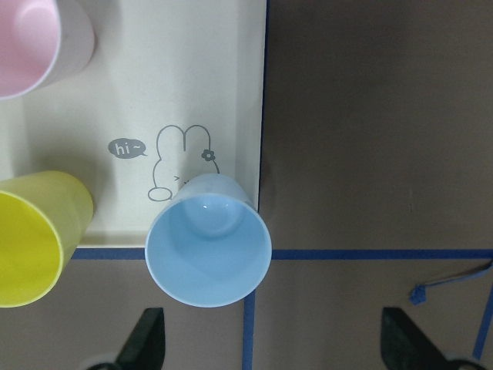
Given the wrist camera frame, should the end effector be moved up or down to point directly at the tray @ <193, 92>? -> up
In the picture from the camera on the wrist, what's the up/down difference between the yellow cup @ <35, 240> and the gripper's direction line? No need to be exact. -> up by 6 mm
How distant is the blue cup @ <209, 243> from the gripper fingertips? No need to be exact. -> 135 mm
Is the yellow cup @ <35, 240> rightward of where the gripper currently is? -> no
What is the remaining forward travel for the fingers to reach the tray @ <193, 92>? No need to be exact. -> 121 mm
